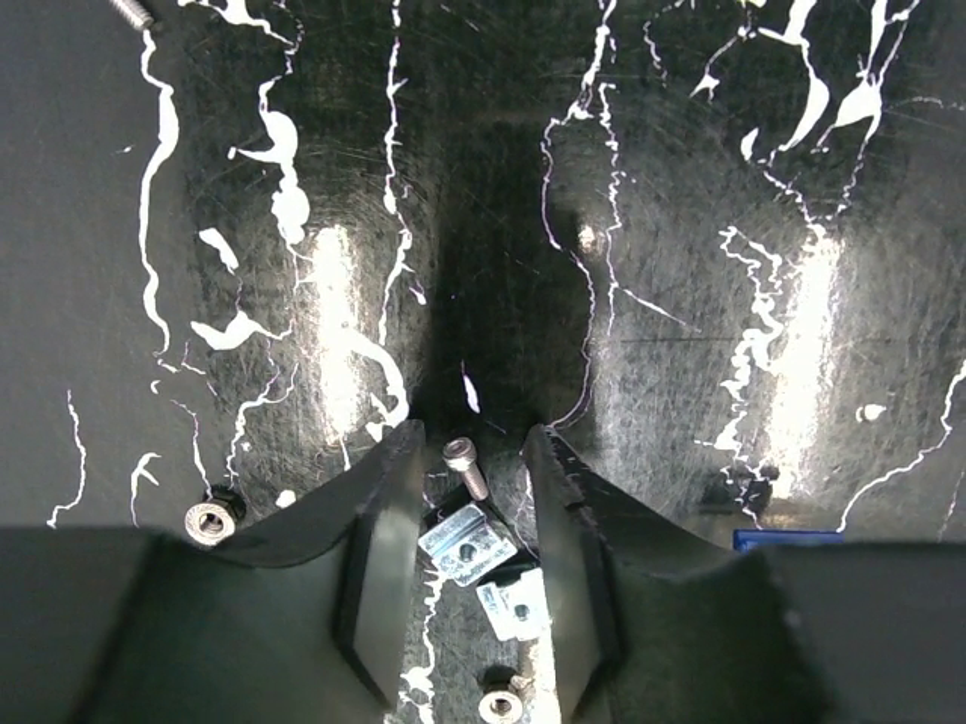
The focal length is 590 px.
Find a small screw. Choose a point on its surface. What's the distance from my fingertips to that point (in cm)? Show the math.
Where the fingertips would meet: at (477, 444), depth ≈ 14.9 cm
Small screw: at (458, 453), depth ≈ 15.3 cm
Forward = object depth - fingertip depth = 15.3 - 14.9 = 0.4 cm
Right of the fingertips ≈ -0.5 cm
Down from the fingertips ≈ 0.3 cm
Straight-line distance = √(forward² + right² + down²) = √(0.4² + (-0.5)² + 0.3²) = 0.7 cm
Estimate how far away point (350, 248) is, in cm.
13.7
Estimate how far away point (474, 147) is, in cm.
13.0
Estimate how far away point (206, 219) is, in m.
0.14
